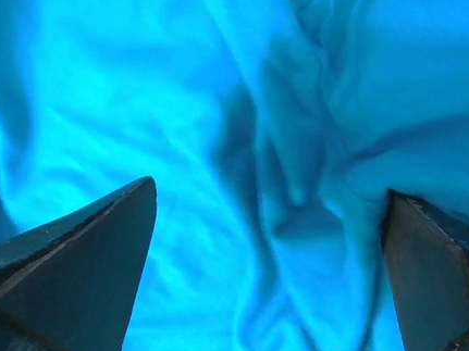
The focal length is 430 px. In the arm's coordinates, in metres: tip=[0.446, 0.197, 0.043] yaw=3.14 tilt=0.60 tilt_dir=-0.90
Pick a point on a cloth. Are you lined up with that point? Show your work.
Cloth: at (108, 47)
Spot straight below the gripper: (272, 179)
Offset right in the image ≈ -0.078 m
Offset up in the image ≈ 0.040 m
Image right, in the arm's axes = (cos(yaw), sin(yaw)) = (cos(3.14), sin(3.14)) = (-1.000, 0.002)
Image up, in the arm's axes = (-sin(yaw), cos(yaw)) = (-0.002, -1.000)
Move = offset right * image right + offset up * image up = -0.078 * (-1.000, 0.002) + 0.040 * (-0.002, -1.000) = (0.078, -0.040) m
Goal = tip + move = (0.446, 0.197) + (0.078, -0.040) = (0.524, 0.157) m
Length of the move = sqrt(0.078^2 + (-0.040)^2) = 0.088 m
Lined up (within 0.02 m)? 0.088 >= 0.02, so no
